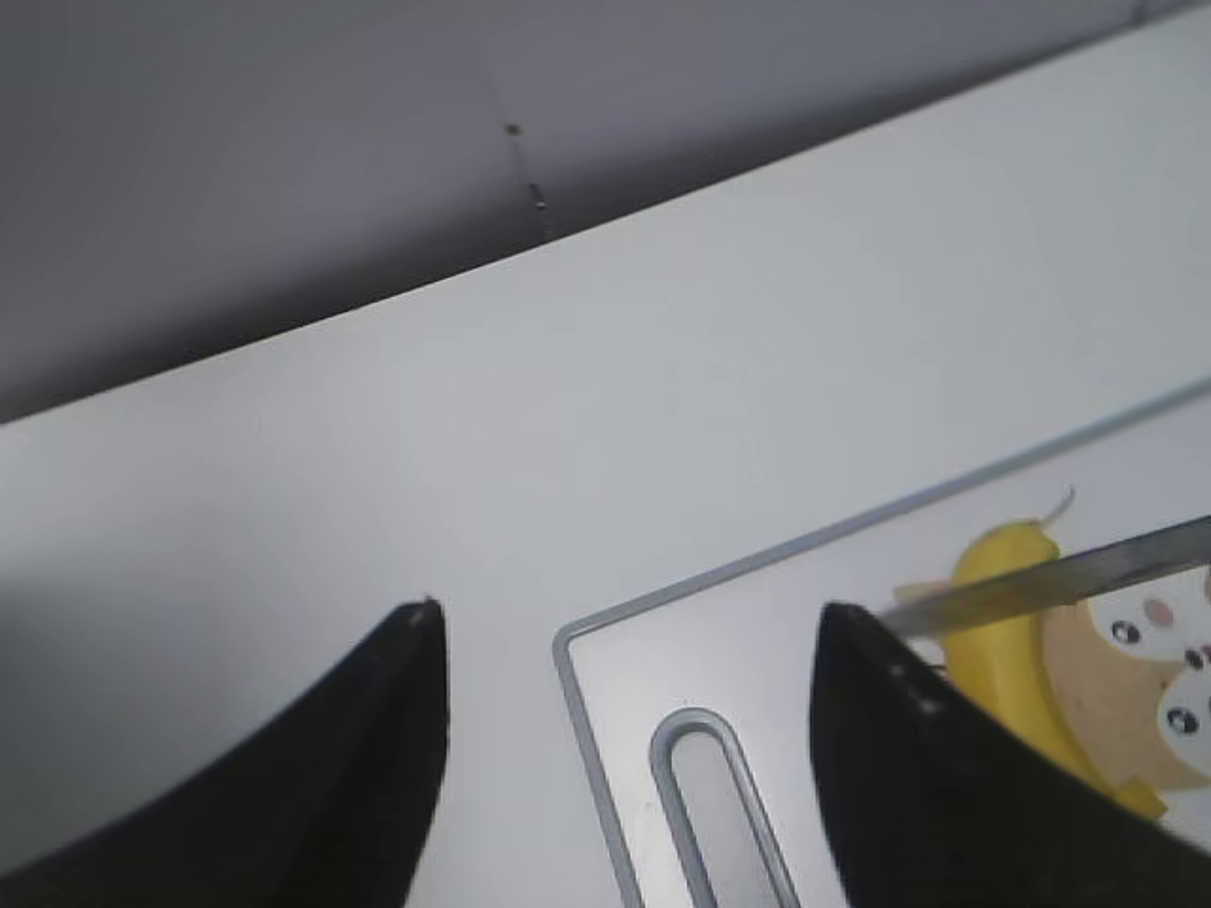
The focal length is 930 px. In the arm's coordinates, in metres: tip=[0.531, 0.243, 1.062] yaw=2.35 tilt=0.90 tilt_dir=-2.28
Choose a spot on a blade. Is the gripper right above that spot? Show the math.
Blade: at (1062, 581)
Going straight down, the gripper lands at: (696, 887)
Gap right in the image ≈ 0.163 m
Gap up in the image ≈ 0.118 m
Image right, in the arm's axes = (cos(yaw), sin(yaw)) = (cos(2.35), sin(2.35)) = (-0.703, 0.711)
Image up, in the arm's axes = (-sin(yaw), cos(yaw)) = (-0.711, -0.703)
Move = gap right × image right + gap up × image up = 0.163 × (-0.703, 0.711) + 0.118 × (-0.711, -0.703) = (-0.198, 0.033) m
Target = tip + move = (0.531, 0.243) + (-0.198, 0.033) = (0.333, 0.276) m
Distance to move = √((-0.198)² + 0.033²) = 0.201 m
Lined up (within 0.02 m)? 0.201 ≥ 0.02, so no
